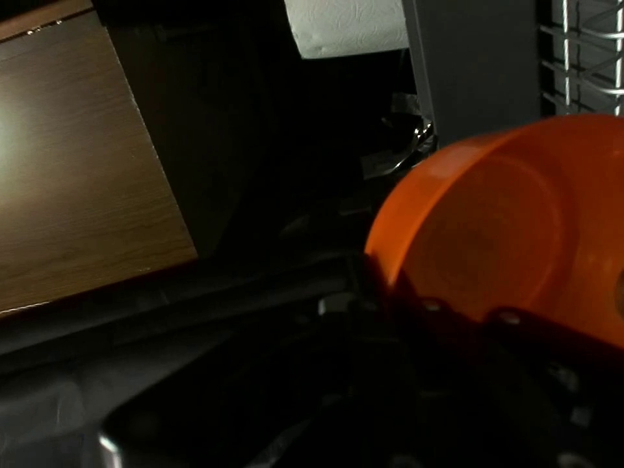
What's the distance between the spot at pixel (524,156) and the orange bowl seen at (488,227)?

1.2 in

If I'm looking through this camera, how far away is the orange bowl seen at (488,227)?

7.7 in

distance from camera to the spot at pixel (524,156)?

7.2 in

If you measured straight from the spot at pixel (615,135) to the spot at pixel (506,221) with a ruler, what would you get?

1.8 in

